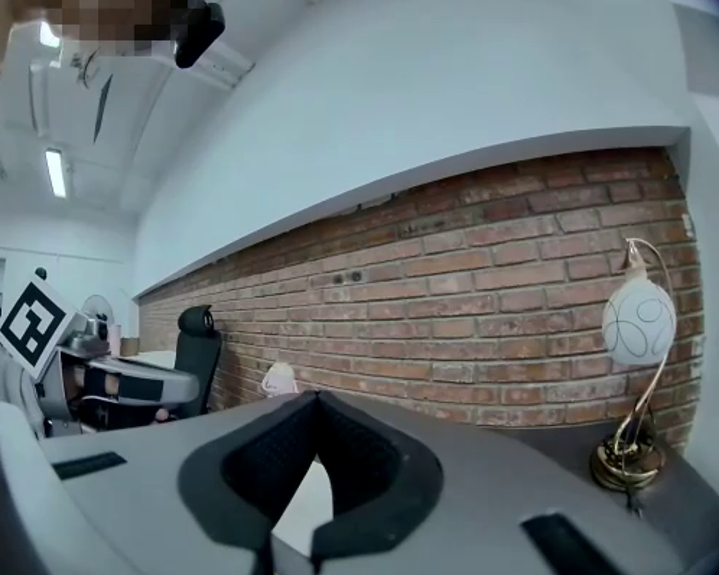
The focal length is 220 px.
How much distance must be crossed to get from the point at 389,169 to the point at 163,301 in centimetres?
254.6

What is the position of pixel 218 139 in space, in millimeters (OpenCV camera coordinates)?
(-905, -1009, 1094)

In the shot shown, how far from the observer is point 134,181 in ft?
6.47

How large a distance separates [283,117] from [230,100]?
0.92 metres

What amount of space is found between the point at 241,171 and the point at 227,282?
62.3 cm

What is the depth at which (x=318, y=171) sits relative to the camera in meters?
0.65

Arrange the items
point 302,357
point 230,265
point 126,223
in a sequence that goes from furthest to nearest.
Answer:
point 126,223
point 230,265
point 302,357

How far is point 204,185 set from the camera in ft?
3.64

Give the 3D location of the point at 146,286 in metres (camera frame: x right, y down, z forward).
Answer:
(-2.486, -0.002, 1.837)

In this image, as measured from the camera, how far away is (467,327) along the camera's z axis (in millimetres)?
555

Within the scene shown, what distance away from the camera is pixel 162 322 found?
5.833 ft

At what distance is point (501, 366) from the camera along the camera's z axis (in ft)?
1.65

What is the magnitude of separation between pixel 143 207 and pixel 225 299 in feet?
11.55

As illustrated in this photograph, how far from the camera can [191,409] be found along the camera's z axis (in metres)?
0.76

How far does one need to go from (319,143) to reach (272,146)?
0.957 ft

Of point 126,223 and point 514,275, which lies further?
point 126,223

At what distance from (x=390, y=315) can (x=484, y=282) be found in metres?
0.27

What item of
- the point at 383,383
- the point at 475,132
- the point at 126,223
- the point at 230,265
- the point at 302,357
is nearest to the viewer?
the point at 475,132

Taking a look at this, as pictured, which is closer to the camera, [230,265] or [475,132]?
[475,132]

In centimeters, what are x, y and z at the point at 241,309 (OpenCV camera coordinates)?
(-60.4, 11.9, 101.7)

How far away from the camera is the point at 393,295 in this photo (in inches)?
25.75

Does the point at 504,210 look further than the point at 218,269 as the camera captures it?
No

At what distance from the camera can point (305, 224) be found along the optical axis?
32.98 inches
